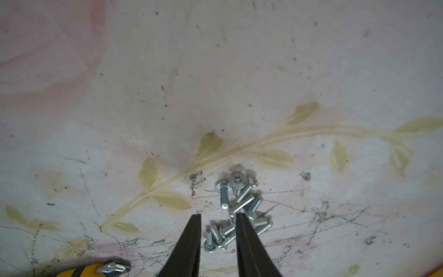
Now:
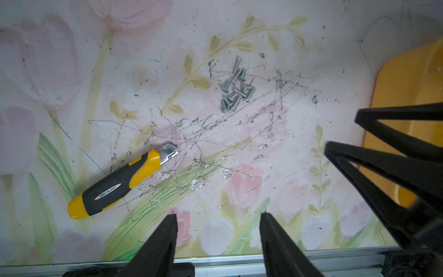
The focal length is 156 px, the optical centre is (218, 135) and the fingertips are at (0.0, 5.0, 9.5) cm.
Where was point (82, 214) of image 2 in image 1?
out of view
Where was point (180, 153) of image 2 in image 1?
[134, 268]
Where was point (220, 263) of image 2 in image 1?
out of view
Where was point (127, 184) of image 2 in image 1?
out of view
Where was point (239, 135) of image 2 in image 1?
[228, 261]
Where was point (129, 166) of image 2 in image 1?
out of view
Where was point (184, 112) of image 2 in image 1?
[141, 232]
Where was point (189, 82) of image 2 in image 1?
[149, 198]
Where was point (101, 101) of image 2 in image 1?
out of view
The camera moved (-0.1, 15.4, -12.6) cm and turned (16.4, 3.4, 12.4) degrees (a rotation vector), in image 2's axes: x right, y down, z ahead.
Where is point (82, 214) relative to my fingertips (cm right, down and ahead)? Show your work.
In image 1: out of view, so can't triangulate
Depth ~ 20.6 cm
Right of the camera ~ -18.0 cm
Down from the camera ~ 9.8 cm
From the fingertips = (right, down, depth) - fingertips = (-18.0, 9.8, 20.6) - (0.0, 5.0, 9.5) = (-18.0, 4.8, 11.1) cm
If I closed now, would that point be between the fingertips? no
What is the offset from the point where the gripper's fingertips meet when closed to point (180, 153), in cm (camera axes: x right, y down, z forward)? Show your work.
In image 1: (134, 268)
Lens distortion: small
With the camera's turn undone = (134, 268) rotated by (-16.4, -3.4, -12.4) degrees = (134, 410)
Shift in y = 410 - 153 = 257 px
Pixels from centre = 410 - 135 = 275 px
Depth = (focal length * move down - pixels from centre * move ahead) / shift = (156 * 15.4 - 275 * (-12.6)) / 257 = (2402.4 - (-3465)) / 257 = 5867.4 / 257 = 22.8 cm
Right of the camera ~ -5.7 cm
Down from the camera ~ 2.5 cm
From the fingertips = (right, down, depth) - fingertips = (-5.7, 2.5, 22.8) - (0.0, 5.0, 9.5) = (-5.7, -2.5, 13.3) cm
If I closed now, would that point be between the fingertips? no
